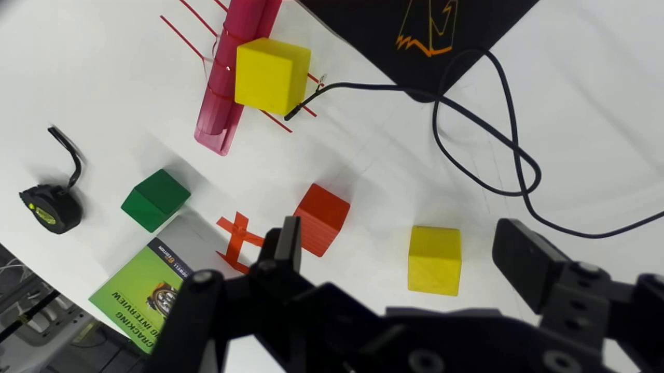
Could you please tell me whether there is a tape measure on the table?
Yes, there is a tape measure on the left side of the table.
For this image, determine the depth of the yellow cube seen at 435,260.
36.7 centimeters or so.
Let's figure out how wide the yellow cube seen at 435,260 is.
Something like 5.1 centimeters.
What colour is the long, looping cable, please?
Black
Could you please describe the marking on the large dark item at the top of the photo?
It has an orange and yellow line design on its dark surface.
